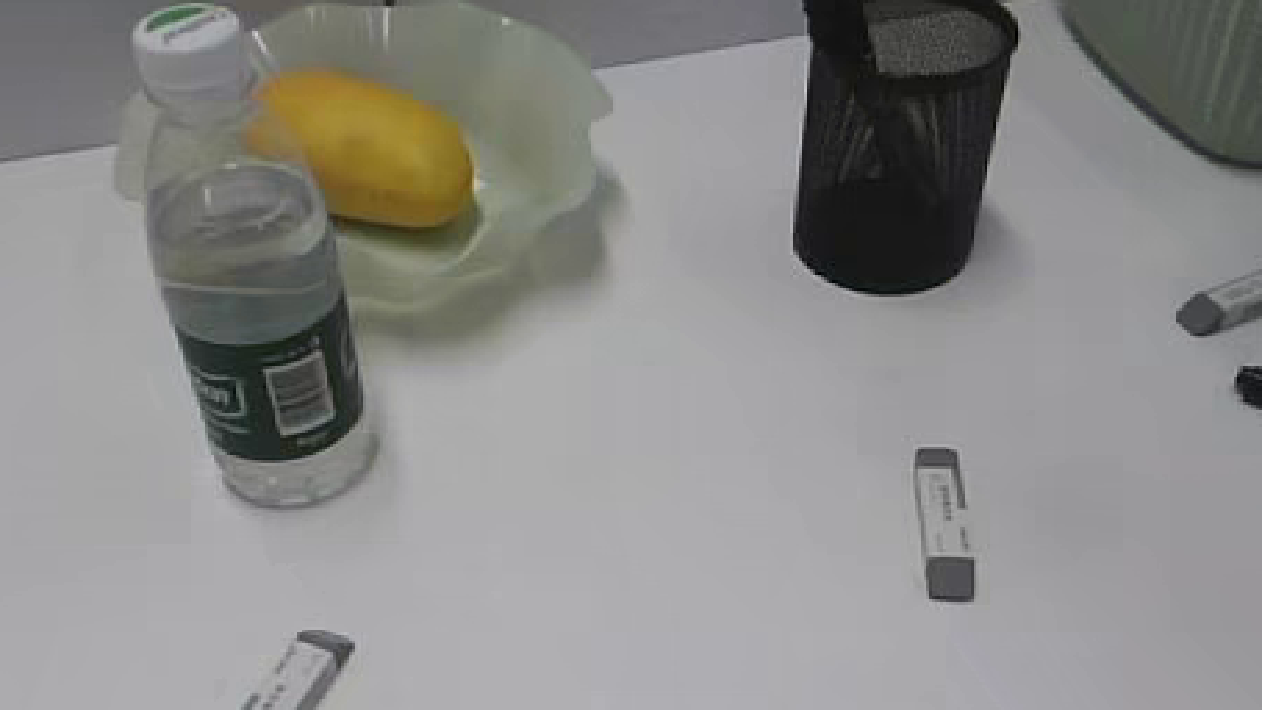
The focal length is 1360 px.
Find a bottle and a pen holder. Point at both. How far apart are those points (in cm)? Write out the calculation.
Bottle: pixel (242, 248), depth ≈ 42.9 cm
Pen holder: pixel (902, 128), depth ≈ 53.1 cm
Offset across the image ≈ 24.0 cm
Depth offset = 53.1 - 42.9 = 10.2 cm
Total distance = √(offset across the image² + depth offset²) = √(24.0² + 10.2²) = 26.1 cm
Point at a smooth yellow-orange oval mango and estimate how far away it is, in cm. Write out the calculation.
Location: (389, 159)
Edge pixels: (343, 215), (383, 88)
Span in the image = √((383 - 343)² + (215 - 88)²) = 133 px
True span ≈ 5.9 cm
Distance from the camera = focal length × true span / span in the image = 1360 × 5.9 / 133 = 60.3 cm
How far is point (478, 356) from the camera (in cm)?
56.3
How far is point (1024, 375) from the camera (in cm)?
54.8
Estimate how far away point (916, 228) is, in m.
0.563
